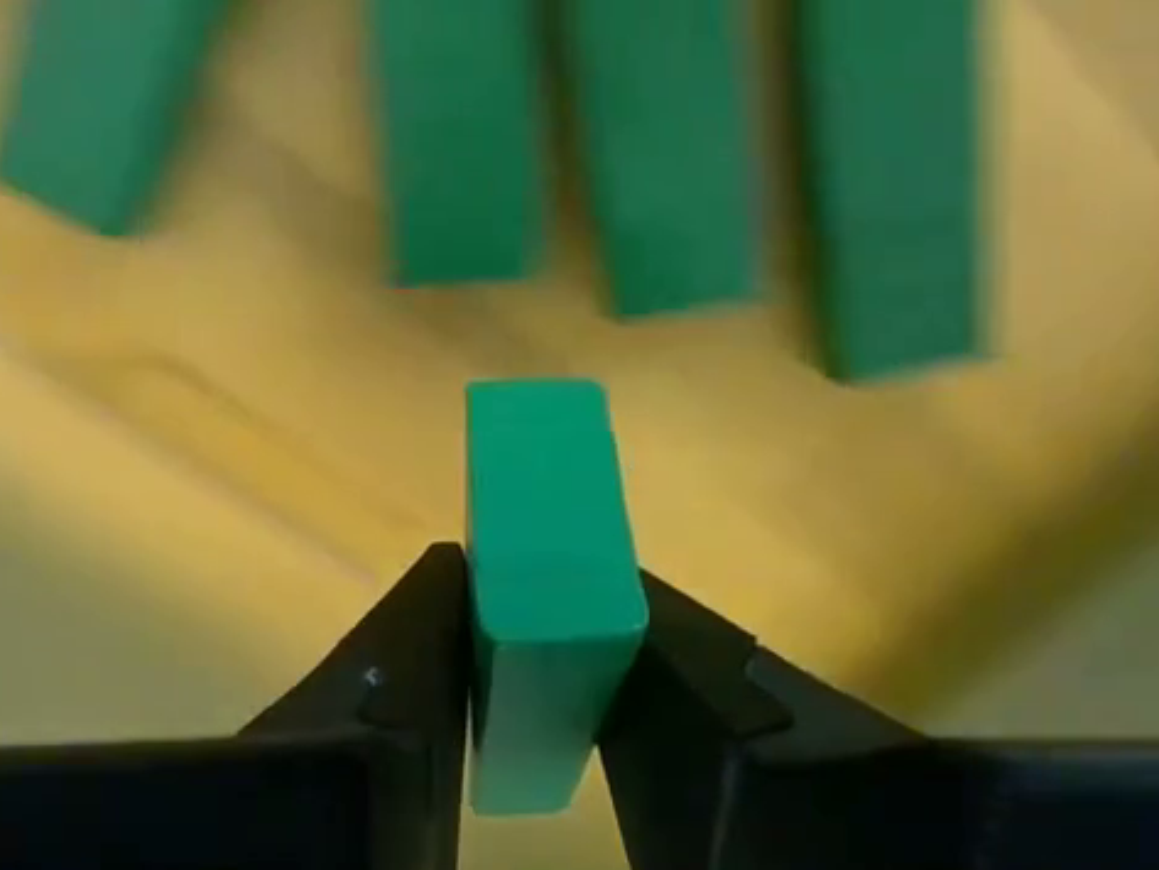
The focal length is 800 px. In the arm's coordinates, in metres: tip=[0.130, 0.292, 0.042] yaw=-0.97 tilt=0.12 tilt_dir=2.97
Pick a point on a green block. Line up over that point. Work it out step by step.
Green block: pixel (554, 564)
Going straight down, the gripper lands at: (547, 577)
Offset right in the picture ≈ 0.000 m
Offset up in the picture ≈ 0.022 m
Picture right, in the arm's axes = (cos(yaw), sin(yaw)) = (cos(-0.97), sin(-0.97)) = (0.565, -0.825)
Picture up, in the arm's axes = (-sin(yaw), cos(yaw)) = (0.825, 0.565)
Move = offset right × picture right + offset up × picture up = 0.000 × (0.565, -0.825) + 0.022 × (0.825, 0.565) = (0.018, 0.012) m
Target = tip + move = (0.130, 0.292) + (0.018, 0.012) = (0.148, 0.304) m
Distance to move = √(0.018² + 0.012²) = 0.022 m
Lined up to begin with (within 0.02 m)? 0.022 ≥ 0.02, so no
